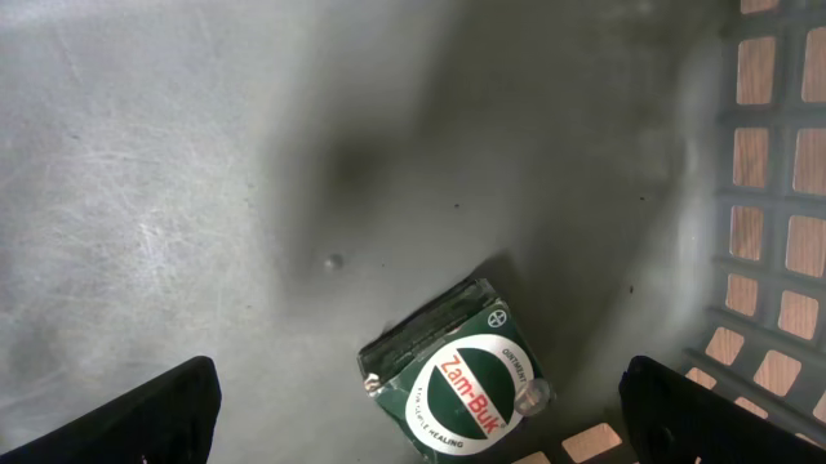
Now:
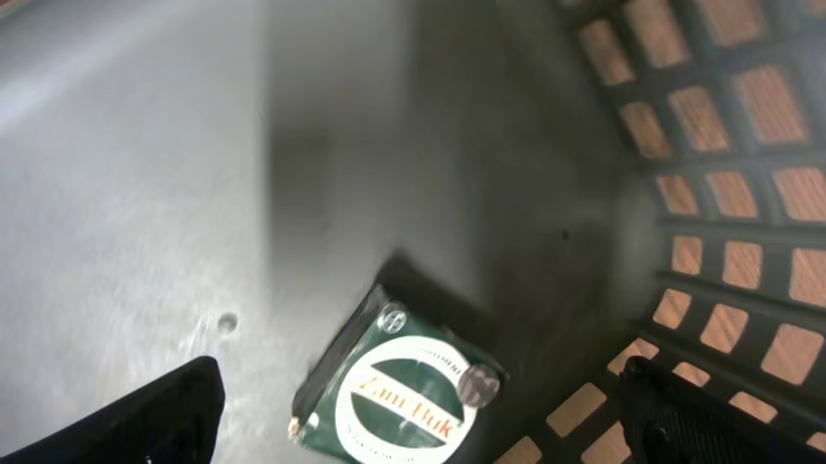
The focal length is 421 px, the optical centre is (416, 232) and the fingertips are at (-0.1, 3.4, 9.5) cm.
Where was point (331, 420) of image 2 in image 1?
[408, 387]
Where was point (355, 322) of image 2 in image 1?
[451, 303]
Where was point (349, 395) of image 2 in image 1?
[431, 369]
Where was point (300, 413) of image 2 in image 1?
[376, 370]
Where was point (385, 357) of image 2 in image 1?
[474, 346]
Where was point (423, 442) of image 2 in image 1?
[469, 431]
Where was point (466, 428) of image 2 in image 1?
[507, 430]
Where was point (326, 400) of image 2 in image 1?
[412, 368]
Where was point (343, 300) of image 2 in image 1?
[441, 279]
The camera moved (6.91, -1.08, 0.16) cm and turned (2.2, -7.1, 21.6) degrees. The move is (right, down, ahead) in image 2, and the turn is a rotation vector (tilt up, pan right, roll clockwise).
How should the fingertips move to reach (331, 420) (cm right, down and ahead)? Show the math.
Same point in image 1: (408, 387)
Lens distortion: small
With the camera's turn undone = (408, 387) rotated by (-2.2, 7.1, -21.6) degrees = (522, 389)
Shift in x = 522 - 331 = 191 px
Pixels from centre = 522 - 416 = 106 px
Depth = (focal length · move right - pixels from centre · move ahead) / shift = (421 · 6.91 - 106 · 0.16) / 191 = (2909.11 - 16.96) / 191 = 2892.15 / 191 = 15.1 cm
Right of the camera = (x - centre x) · depth / focal length = (331 - 416) · 15.1 / 421 = -3.0 cm
Down from the camera = (y - centre y) · depth / focal length = (420 - 232) · 15.1 / 421 = 6.7 cm
Offset = (right, down, depth) - fingertips = (-3.0, 6.7, 15.1) - (-0.1, 3.4, 9.5) = (-2.9, 3.3, 5.6) cm
Between the fingers? no
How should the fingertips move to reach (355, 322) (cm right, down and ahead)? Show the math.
Same point in image 1: (451, 303)
Lens distortion: small
With the camera's turn undone = (451, 303) rotated by (-2.2, 7.1, -21.6) degrees = (531, 293)
Shift in x = 531 - 355 = 176 px
Pixels from centre = 531 - 416 = 115 px
Depth = (focal length · move right - pixels from centre · move ahead) / shift = (421 · 6.91 - 115 · 0.16) / 176 = (2909.11 - 18.4) / 176 = 2890.71 / 176 = 16.4 cm
Right of the camera = (x - centre x) · depth / focal length = (355 - 416) · 16.4 / 421 = -2.4 cm
Down from the camera = (y - centre y) · depth / focal length = (322 - 232) · 16.4 / 421 = 3.5 cm
Offset = (right, down, depth) - fingertips = (-2.4, 3.5, 16.4) - (-0.1, 3.4, 9.5) = (-2.3, 0.1, 6.9) cm
Between the fingers? no
